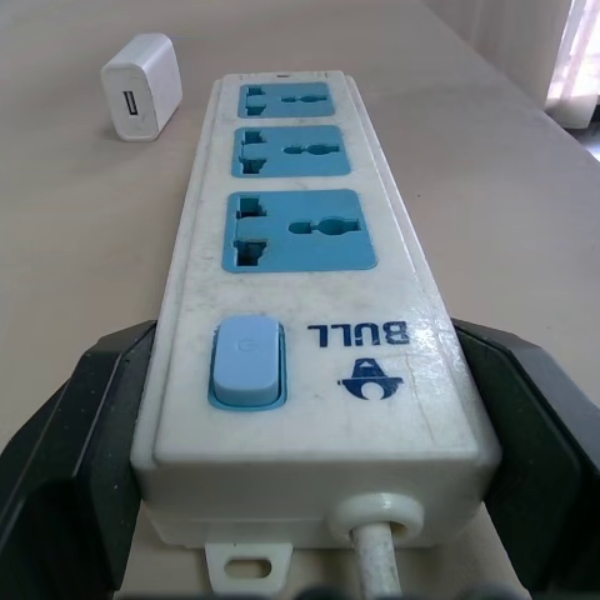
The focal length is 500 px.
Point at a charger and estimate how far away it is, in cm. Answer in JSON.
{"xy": [143, 103], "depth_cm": 21.2}
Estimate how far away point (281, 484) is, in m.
0.074
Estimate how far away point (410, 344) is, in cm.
8.5
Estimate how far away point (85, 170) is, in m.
0.212
